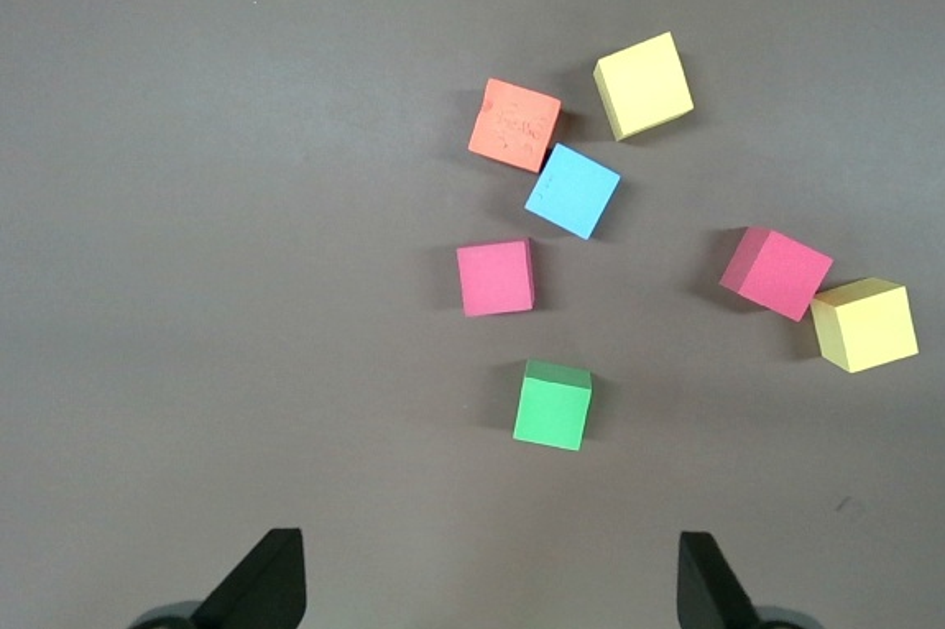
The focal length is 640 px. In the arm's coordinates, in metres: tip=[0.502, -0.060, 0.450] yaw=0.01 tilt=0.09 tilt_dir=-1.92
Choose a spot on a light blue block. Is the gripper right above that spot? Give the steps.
Light blue block: pixel (576, 186)
Where the gripper would land: (535, 315)
Gap right in the picture ≈ 0.037 m
Gap up in the picture ≈ 0.118 m
Picture right, in the arm's axes = (cos(yaw), sin(yaw)) = (cos(0.01), sin(0.01)) = (1.000, 0.010)
Picture up, in the arm's axes = (-sin(yaw), cos(yaw)) = (-0.010, 1.000)
Move = gap right * picture right + gap up * picture up = 0.037 * (1.000, 0.010) + 0.118 * (-0.010, 1.000) = (0.036, 0.118) m
Target = tip + move = (0.502, -0.060) + (0.036, 0.118) = (0.538, 0.058) m
Length of the move = sqrt(0.036^2 + 0.118^2) = 0.123 m
Lined up (within 0.02 m)? 0.123 >= 0.02, so no
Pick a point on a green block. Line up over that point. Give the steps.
Green block: pixel (556, 391)
Where the gripper would land: (535, 315)
Gap right in the picture ≈ 0.019 m
Gap up in the picture ≈ -0.061 m
Picture right, in the arm's axes = (cos(yaw), sin(yaw)) = (cos(0.01), sin(0.01)) = (1.000, 0.010)
Picture up, in the arm's axes = (-sin(yaw), cos(yaw)) = (-0.010, 1.000)
Move = gap right * picture right + gap up * picture up = 0.019 * (1.000, 0.010) + (-0.061) * (-0.010, 1.000) = (0.020, -0.061) m
Target = tip + move = (0.502, -0.060) + (0.020, -0.061) = (0.522, -0.121) m
Length of the move = sqrt(0.020^2 + (-0.061)^2) = 0.064 m
Lined up already (within 0.02 m)? 0.064 >= 0.02, so no
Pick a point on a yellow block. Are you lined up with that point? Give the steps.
Yellow block: pixel (641, 79)
Where the gripper would land: (535, 315)
Gap right in the picture ≈ 0.090 m
Gap up in the picture ≈ 0.200 m
Picture right, in the arm's axes = (cos(yaw), sin(yaw)) = (cos(0.01), sin(0.01)) = (1.000, 0.010)
Picture up, in the arm's axes = (-sin(yaw), cos(yaw)) = (-0.010, 1.000)
Move = gap right * picture right + gap up * picture up = 0.090 * (1.000, 0.010) + 0.200 * (-0.010, 1.000) = (0.088, 0.201) m
Target = tip + move = (0.502, -0.060) + (0.088, 0.201) = (0.590, 0.141) m
Length of the move = sqrt(0.088^2 + 0.201^2) = 0.219 m
Lined up (within 0.02 m)? 0.219 >= 0.02, so no
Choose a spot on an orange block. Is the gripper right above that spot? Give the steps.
Orange block: pixel (513, 132)
Where the gripper would land: (535, 315)
Gap right in the picture ≈ -0.014 m
Gap up in the picture ≈ 0.162 m
Picture right, in the arm's axes = (cos(yaw), sin(yaw)) = (cos(0.01), sin(0.01)) = (1.000, 0.010)
Picture up, in the arm's axes = (-sin(yaw), cos(yaw)) = (-0.010, 1.000)
Move = gap right * picture right + gap up * picture up = -0.014 * (1.000, 0.010) + 0.162 * (-0.010, 1.000) = (-0.016, 0.162) m
Target = tip + move = (0.502, -0.060) + (-0.016, 0.162) = (0.486, 0.102) m
Length of the move = sqrt((-0.016)^2 + 0.162^2) = 0.163 m
Lined up (within 0.02 m)? 0.163 >= 0.02, so no
